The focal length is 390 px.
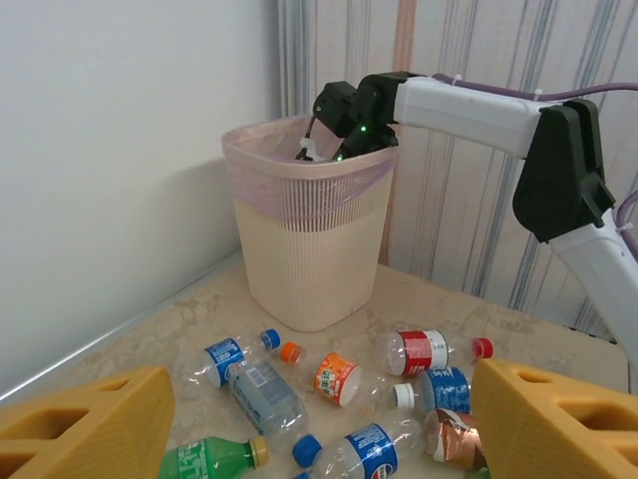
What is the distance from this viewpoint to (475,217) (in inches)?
29.93

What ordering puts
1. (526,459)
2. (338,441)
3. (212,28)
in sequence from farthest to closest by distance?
1. (212,28)
2. (338,441)
3. (526,459)

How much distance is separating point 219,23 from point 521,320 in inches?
31.25

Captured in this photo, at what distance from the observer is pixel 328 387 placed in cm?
50.8

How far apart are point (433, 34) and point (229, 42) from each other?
0.398 meters

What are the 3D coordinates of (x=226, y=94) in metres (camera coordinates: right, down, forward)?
(-0.186, -0.301, 0.819)

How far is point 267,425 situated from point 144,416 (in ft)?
1.393

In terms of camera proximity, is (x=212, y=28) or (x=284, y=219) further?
(x=212, y=28)

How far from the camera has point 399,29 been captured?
2.323 ft

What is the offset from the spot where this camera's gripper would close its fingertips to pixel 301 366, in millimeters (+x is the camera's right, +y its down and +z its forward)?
(-21, 160, 487)

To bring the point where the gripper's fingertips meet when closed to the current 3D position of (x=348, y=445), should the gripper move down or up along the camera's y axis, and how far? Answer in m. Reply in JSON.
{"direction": "down", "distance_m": 0.194}

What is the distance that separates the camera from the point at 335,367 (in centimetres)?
51.3

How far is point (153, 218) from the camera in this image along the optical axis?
2.486 ft

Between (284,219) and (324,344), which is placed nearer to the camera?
(284,219)

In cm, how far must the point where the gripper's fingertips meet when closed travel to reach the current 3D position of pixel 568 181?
38.0

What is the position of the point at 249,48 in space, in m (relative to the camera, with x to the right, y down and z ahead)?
(-0.140, -0.405, 0.831)

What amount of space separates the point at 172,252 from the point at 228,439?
444mm

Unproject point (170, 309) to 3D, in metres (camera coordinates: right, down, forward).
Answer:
(-0.264, 0.133, 0.711)

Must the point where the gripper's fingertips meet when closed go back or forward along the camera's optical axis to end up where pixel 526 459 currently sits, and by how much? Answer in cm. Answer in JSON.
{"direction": "back", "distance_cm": 2.4}

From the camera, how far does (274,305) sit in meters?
0.668

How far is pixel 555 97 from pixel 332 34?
49.5cm

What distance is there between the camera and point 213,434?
19.38 inches

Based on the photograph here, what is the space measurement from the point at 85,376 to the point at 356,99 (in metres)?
0.564

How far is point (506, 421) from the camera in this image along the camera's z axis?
7.7 centimetres

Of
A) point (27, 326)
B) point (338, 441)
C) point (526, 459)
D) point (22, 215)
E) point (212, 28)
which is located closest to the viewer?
point (526, 459)

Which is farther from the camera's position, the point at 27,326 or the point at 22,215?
the point at 27,326

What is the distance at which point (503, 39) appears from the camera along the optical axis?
2.046 ft
